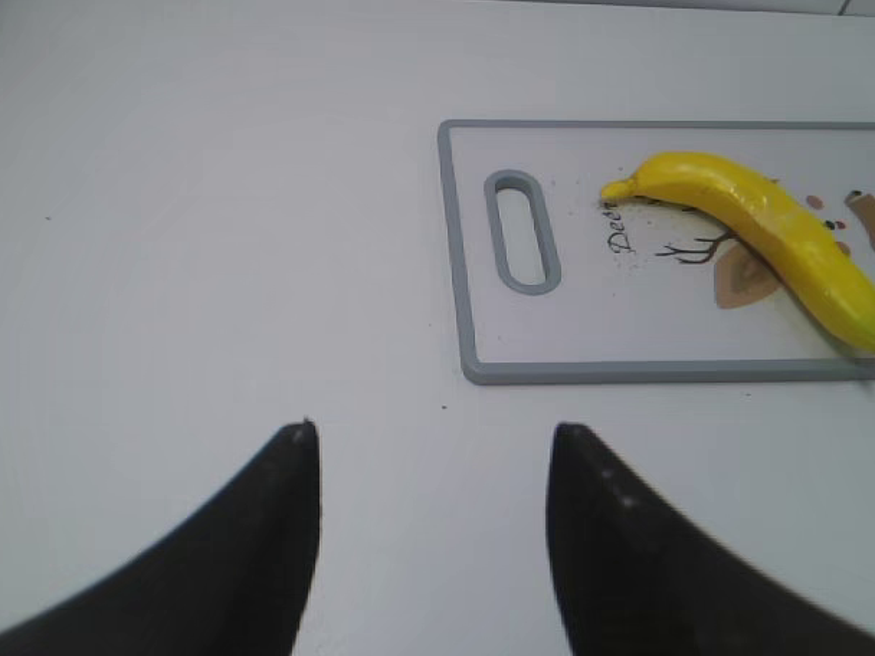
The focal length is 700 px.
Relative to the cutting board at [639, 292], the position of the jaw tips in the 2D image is lower.
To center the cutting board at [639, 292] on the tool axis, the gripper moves 5.1 inches to the right and 3.2 inches down.
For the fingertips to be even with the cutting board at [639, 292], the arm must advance 12.1 inches.
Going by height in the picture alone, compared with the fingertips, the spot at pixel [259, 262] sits higher.
